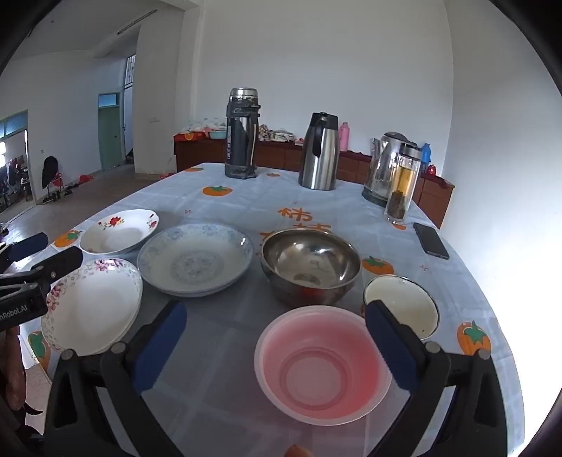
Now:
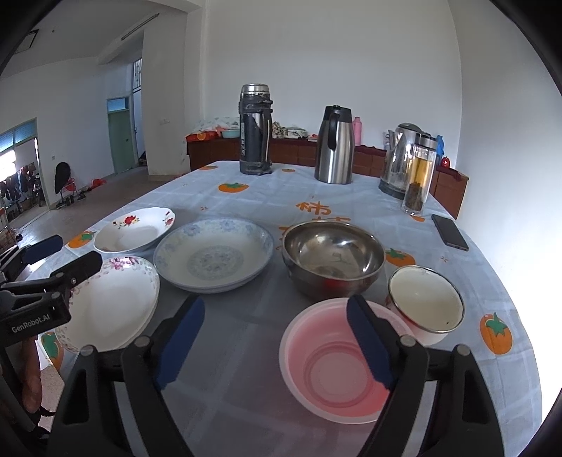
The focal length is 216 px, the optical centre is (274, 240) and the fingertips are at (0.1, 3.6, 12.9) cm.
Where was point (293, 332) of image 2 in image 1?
[268, 337]
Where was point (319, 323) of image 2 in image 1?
[294, 329]
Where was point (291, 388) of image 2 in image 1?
[265, 391]
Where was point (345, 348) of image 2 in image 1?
[319, 353]
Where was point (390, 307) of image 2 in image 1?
[363, 315]
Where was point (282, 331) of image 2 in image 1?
[257, 336]
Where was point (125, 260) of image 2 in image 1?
[109, 262]
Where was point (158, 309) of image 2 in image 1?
[141, 313]
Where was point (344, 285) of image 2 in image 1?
[320, 293]
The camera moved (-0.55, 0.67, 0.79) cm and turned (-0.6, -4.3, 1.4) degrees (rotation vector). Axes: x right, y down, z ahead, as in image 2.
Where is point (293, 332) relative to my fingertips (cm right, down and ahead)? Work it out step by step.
Same point in image 1: (268, 337)
Lens distortion: small
Without the rotation = (268, 337) rotated by (0.6, 4.3, -1.4) degrees = (287, 334)
Shift in x = 287 - 293 = -6 px, too small to triangulate
Depth by eye ≈ 15.9 cm
Right of the camera ≈ 1.4 cm
Down from the camera ≈ 7.2 cm
Offset = (right, down, depth) - fingertips = (1.4, 7.2, 15.9) - (0.1, 3.6, 12.9) = (1.3, 3.6, 3.0) cm
Between the fingers? no
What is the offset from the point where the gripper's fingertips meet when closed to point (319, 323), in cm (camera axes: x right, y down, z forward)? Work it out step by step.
Same point in image 1: (294, 329)
Lens distortion: small
Without the rotation = (294, 329) rotated by (0.6, 4.3, -1.4) degrees = (313, 327)
Shift in x = 313 - 319 = -6 px, too small to triangulate
Depth by eye ≈ 17.8 cm
Right of the camera ≈ 3.9 cm
Down from the camera ≈ 7.3 cm
Offset = (right, down, depth) - fingertips = (3.9, 7.3, 17.8) - (0.1, 3.6, 12.9) = (3.8, 3.7, 4.9) cm
Between the fingers? no
